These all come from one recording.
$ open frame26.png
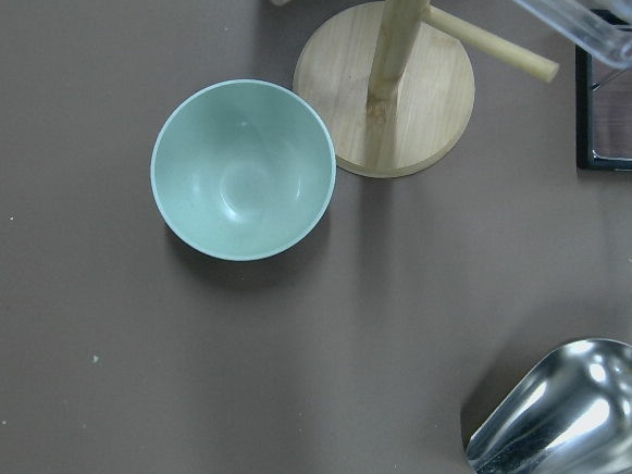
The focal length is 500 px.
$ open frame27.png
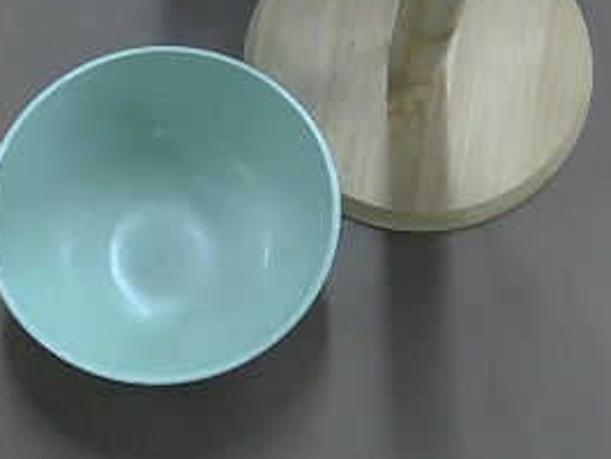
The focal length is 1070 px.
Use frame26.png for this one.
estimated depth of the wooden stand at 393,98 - 16.3 in.
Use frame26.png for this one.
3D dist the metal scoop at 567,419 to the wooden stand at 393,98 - 11.1 in.
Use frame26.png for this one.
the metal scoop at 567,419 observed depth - 15.0 in.
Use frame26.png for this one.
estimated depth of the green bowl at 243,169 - 16.1 in.
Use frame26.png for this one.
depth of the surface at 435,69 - 16.4 in.
